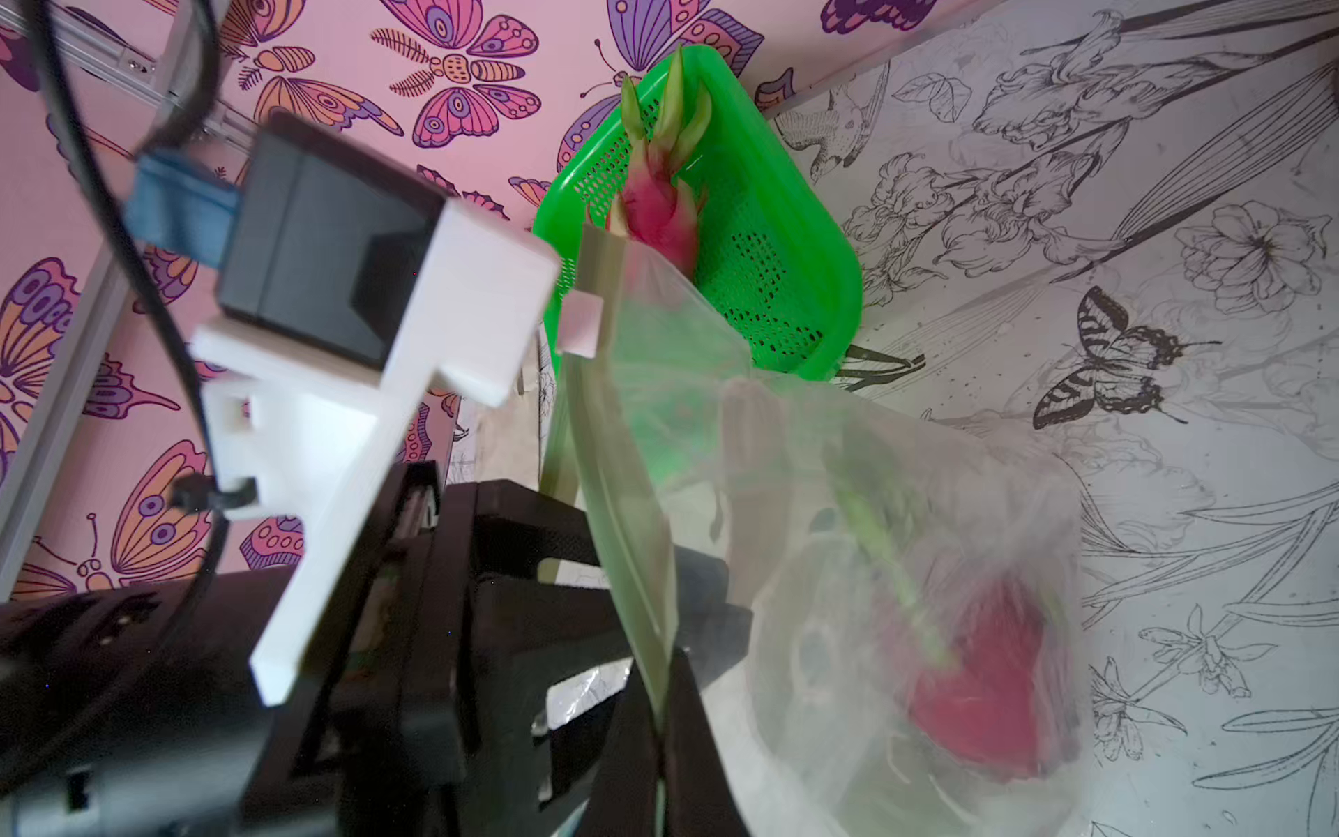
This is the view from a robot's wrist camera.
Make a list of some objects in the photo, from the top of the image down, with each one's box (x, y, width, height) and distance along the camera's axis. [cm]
- green plastic basket: [534, 45, 329, 335], 44.8 cm
- pink dragon fruit: [607, 51, 104, 228], 43.5 cm

